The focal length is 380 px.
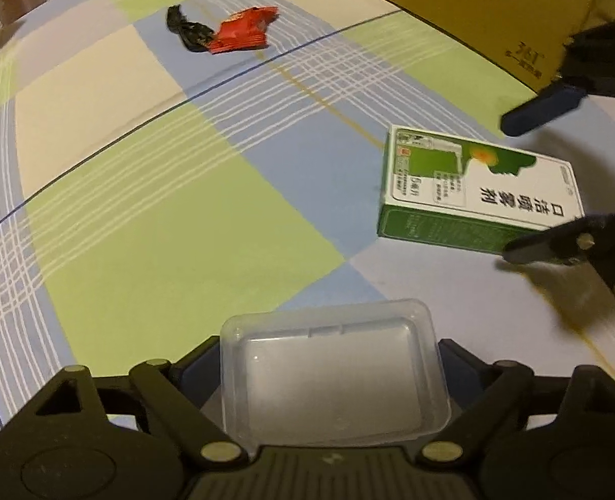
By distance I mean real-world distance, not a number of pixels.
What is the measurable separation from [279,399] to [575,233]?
0.14 meters

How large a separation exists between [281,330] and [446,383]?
67 millimetres

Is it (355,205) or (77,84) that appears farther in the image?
(77,84)

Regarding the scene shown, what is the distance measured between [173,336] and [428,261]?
0.13 metres

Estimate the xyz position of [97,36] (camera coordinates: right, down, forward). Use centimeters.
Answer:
(-23.0, -22.7, 31.2)

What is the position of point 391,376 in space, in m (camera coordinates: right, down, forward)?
(0.032, 0.048, 0.137)

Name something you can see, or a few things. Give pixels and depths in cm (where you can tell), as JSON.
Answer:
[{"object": "red packet", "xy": [243, 29], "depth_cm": 27.0}, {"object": "clear plastic container", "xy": [333, 376]}]

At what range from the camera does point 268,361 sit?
143 millimetres

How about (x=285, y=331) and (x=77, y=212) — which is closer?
(x=285, y=331)

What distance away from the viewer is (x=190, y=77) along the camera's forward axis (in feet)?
0.87

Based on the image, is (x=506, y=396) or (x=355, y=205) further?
(x=355, y=205)

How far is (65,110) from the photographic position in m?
0.26

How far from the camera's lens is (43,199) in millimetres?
215

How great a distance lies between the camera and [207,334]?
17.3 cm

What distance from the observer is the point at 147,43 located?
295 mm

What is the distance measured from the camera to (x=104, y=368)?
0.16 meters

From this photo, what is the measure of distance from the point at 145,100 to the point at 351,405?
9.98 inches

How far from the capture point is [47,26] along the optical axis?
13.70 inches
